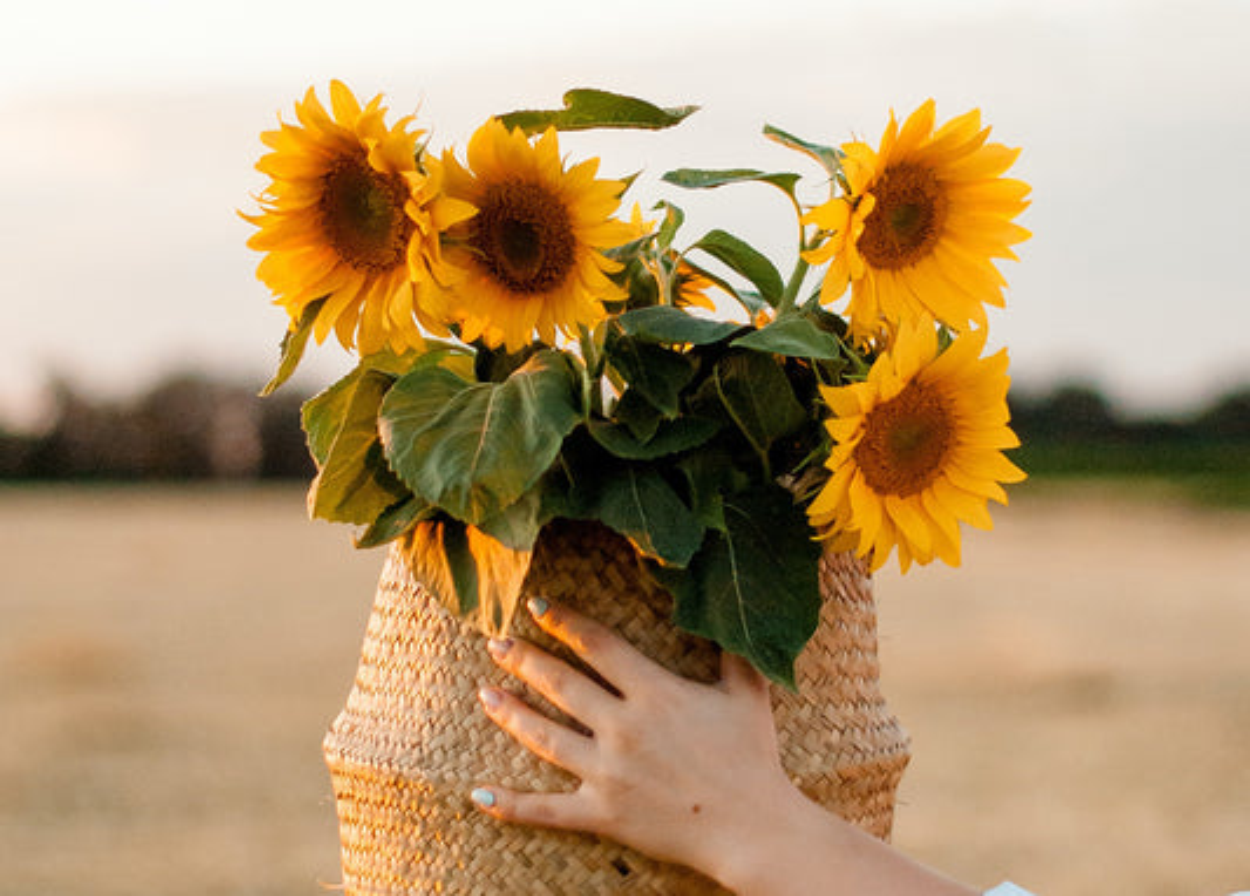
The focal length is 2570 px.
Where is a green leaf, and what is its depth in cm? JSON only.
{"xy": [599, 113], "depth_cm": 140.5}
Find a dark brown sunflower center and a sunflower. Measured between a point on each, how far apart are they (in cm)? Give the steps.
Dark brown sunflower center: at (906, 442), depth ≈ 134.4 cm
Sunflower: at (352, 224), depth ≈ 133.9 cm
Gap in the image plane ≈ 31.0 cm
Depth gap = 134.4 - 133.9 = 0.5 cm
Total distance = √(gap in the image plane² + depth gap²) = √(31.0² + 0.5²) = 31.0 cm
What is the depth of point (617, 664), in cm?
134.8
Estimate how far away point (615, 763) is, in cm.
133.9
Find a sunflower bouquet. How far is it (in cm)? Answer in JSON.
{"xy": [646, 357], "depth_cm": 132.3}
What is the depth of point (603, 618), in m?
1.369
